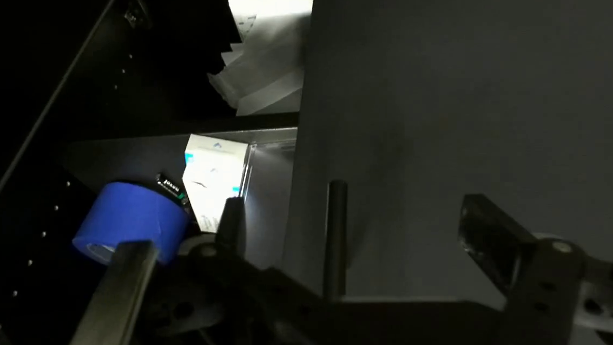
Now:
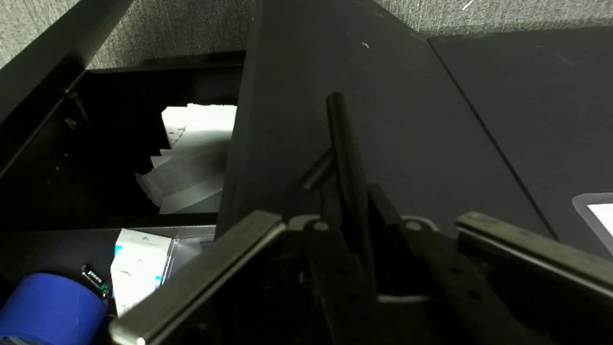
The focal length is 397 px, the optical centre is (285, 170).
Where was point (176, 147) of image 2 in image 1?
[247, 40]
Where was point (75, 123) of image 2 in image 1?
[135, 18]
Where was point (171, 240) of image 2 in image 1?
[247, 146]
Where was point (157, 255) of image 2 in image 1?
[232, 163]
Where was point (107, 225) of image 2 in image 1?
[177, 130]
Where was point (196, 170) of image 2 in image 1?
[272, 65]
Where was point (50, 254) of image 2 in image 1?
[122, 163]
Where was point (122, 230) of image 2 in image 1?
[191, 137]
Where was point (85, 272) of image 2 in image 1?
[161, 181]
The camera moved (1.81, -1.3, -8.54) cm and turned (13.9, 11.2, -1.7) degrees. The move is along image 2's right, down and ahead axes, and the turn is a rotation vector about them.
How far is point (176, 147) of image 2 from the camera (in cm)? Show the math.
Same point in image 1: (247, 40)
Lens distortion: small
With the camera's turn undone = (247, 40) rotated by (-13.9, -11.2, 1.7) degrees = (172, 136)
Parallax in y = 136 - 147 = -11 px
Pixels from centre = 136 - 170 = -34 px
Depth = (focal length · move down - pixels from centre · move ahead) / parallax = (397 · (-1.3) - (-34) · (-8.54)) / (-11) = (-516.1 - 290.36) / (-11) = -806.46 / (-11) = 73.3 cm
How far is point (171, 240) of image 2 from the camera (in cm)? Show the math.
Same point in image 1: (247, 146)
Lens distortion: small
With the camera's turn undone = (247, 146) rotated by (-13.9, -11.2, 1.7) degrees = (164, 242)
Parallax in x = 164 - 171 = -7 px, too small to triangulate
Estimated depth ≈ 43.5 cm
